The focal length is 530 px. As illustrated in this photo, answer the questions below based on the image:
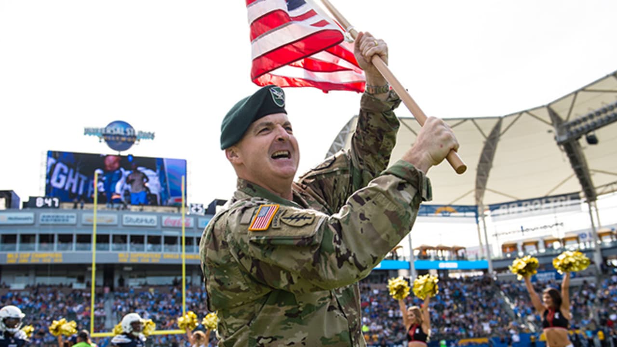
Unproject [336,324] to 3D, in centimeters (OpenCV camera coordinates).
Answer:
(9, 48, 170)

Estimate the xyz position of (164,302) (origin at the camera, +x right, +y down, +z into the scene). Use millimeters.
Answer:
(-9780, 8768, 35875)

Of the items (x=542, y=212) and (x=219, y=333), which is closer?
(x=219, y=333)

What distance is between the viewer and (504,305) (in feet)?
118

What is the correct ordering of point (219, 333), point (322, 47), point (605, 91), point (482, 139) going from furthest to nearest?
point (482, 139) > point (605, 91) > point (322, 47) > point (219, 333)

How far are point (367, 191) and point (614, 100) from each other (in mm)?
28771

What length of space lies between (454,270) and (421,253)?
20.9ft

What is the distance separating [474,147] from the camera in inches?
1260

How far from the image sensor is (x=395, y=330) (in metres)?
29.7

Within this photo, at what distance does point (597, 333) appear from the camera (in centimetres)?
2538

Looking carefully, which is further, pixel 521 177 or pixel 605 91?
pixel 521 177

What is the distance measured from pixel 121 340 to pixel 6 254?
108 feet

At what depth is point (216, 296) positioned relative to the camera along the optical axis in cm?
172

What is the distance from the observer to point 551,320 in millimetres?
9273

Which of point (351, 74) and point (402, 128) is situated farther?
point (402, 128)

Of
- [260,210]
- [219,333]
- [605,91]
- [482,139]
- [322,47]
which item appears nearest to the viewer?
[260,210]

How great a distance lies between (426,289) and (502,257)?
30.7m

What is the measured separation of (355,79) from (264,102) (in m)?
1.50

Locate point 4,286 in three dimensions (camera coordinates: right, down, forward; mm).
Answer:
(-21270, 7945, 37062)

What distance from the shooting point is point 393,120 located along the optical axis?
225 centimetres

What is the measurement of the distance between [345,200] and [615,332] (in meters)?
27.0

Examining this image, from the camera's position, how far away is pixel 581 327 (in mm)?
28234

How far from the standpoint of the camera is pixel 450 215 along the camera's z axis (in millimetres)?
37250
